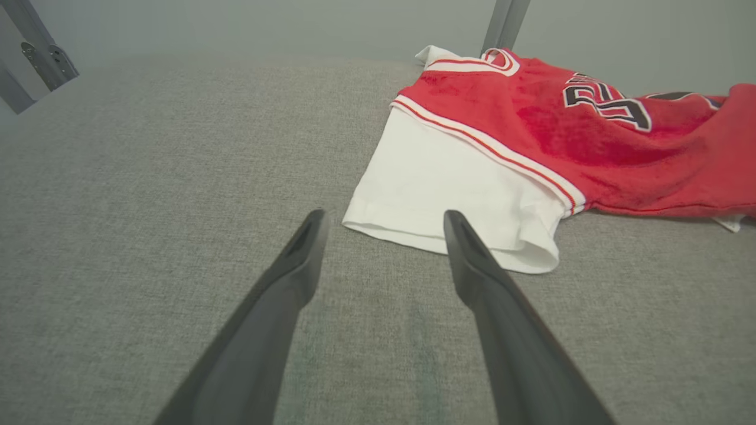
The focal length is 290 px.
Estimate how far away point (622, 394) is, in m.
0.125
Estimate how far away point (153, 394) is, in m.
0.113
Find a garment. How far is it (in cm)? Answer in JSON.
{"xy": [647, 155], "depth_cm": 18.8}
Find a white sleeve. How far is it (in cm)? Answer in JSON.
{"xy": [429, 176], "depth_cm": 19.8}
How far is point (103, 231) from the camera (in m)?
0.156
